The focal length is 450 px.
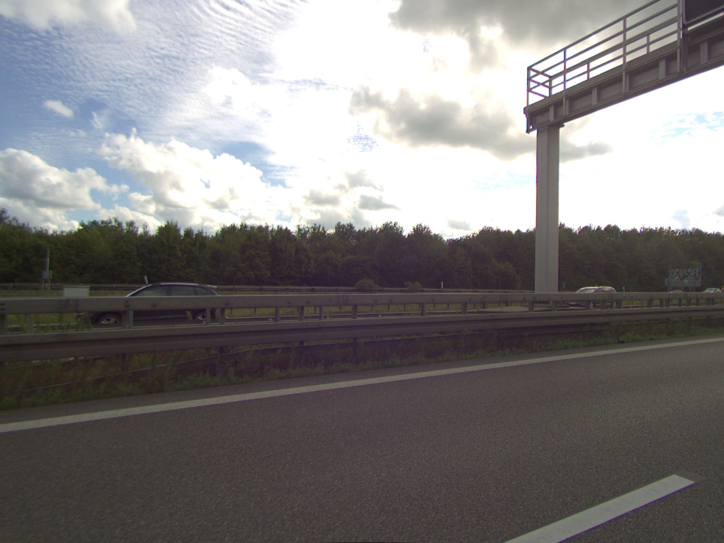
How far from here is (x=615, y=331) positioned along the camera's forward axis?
12.3 m

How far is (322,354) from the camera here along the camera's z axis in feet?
25.4

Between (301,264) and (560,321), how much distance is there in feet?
153

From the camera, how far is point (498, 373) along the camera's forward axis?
6.81 metres

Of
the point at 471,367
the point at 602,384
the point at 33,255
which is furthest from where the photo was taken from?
the point at 33,255

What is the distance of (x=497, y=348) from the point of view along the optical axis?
29.8 feet

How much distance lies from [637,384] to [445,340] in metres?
3.60

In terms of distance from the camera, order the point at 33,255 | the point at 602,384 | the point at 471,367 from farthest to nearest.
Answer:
the point at 33,255
the point at 471,367
the point at 602,384

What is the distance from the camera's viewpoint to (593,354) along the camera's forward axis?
867 cm

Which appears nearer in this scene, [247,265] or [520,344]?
[520,344]

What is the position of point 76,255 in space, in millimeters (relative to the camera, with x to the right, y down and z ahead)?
(-30718, -1640, 48640)

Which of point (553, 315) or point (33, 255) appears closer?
point (553, 315)

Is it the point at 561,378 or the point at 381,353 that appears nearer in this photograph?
the point at 561,378

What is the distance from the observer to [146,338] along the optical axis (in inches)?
241

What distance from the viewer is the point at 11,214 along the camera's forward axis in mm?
51719

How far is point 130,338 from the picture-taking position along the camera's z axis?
6.03 meters

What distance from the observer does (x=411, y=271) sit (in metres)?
60.0

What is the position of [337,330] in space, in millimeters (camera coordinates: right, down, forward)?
(-411, 952, 7534)

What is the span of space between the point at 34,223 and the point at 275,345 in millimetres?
58132

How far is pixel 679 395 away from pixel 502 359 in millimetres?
2753

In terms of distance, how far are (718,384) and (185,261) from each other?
51.5 meters

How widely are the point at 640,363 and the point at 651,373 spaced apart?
85 cm

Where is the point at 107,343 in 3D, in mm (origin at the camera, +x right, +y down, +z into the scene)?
(-3313, 900, 5866)
